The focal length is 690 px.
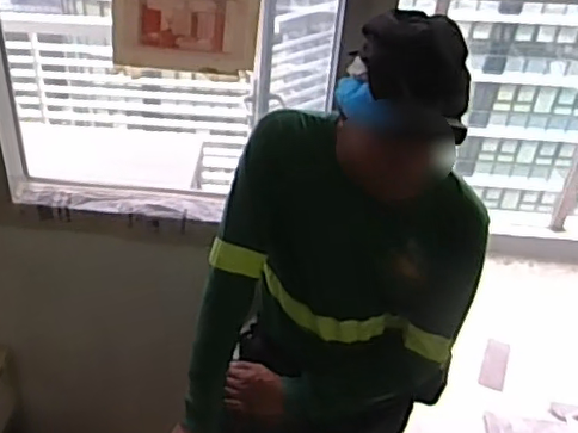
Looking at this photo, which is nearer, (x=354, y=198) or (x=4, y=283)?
(x=354, y=198)

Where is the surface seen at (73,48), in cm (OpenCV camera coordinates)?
(-77.8, -61.1, 240.9)

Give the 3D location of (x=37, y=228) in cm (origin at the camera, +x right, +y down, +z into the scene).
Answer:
(-61.5, 3.0, 162.1)

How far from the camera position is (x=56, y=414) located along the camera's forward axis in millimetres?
2017

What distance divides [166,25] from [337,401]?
2.716ft

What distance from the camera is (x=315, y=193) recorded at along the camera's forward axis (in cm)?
128.8

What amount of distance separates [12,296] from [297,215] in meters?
0.95

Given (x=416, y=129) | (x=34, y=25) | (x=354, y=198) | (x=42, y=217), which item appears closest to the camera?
(x=416, y=129)

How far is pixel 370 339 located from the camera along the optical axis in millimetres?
1378

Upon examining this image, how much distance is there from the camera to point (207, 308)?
4.267ft

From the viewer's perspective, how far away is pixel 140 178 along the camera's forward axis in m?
2.06

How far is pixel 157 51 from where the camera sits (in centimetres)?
139.9

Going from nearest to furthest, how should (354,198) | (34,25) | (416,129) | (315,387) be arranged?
(416,129)
(354,198)
(315,387)
(34,25)

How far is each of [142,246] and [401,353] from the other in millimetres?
644

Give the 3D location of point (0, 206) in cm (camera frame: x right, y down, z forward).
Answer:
(-69.1, -2.3, 157.5)

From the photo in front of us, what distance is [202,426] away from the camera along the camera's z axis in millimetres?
1300

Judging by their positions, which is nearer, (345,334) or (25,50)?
(345,334)

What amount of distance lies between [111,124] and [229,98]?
0.46 m

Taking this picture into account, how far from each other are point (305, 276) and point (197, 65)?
1.601ft

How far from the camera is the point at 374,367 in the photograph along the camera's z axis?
1419 millimetres

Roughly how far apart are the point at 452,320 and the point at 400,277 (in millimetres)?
121

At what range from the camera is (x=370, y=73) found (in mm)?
1062

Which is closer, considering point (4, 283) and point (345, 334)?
point (345, 334)
